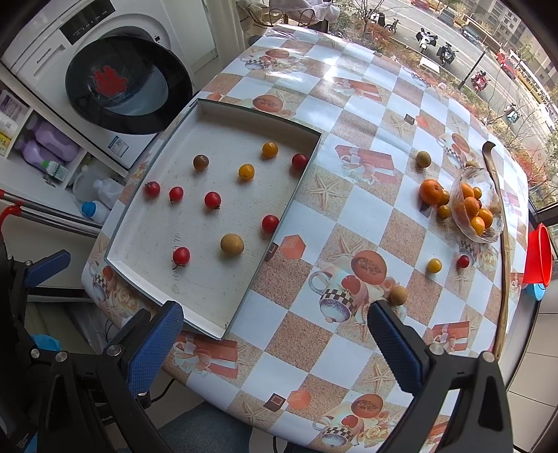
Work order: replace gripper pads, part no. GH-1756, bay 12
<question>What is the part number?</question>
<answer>The part number is GH-1756.</answer>
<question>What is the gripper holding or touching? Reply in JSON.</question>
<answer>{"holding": null, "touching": null}</answer>
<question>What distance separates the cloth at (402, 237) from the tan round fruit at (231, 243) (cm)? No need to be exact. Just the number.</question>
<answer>23</answer>
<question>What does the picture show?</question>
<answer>An overhead view of a table with a patterned cover, holding a tray of small round fruits, a clear bowl of orange fruits and a few loose ones, with a washing machine to one side and a street visible through a window.</answer>
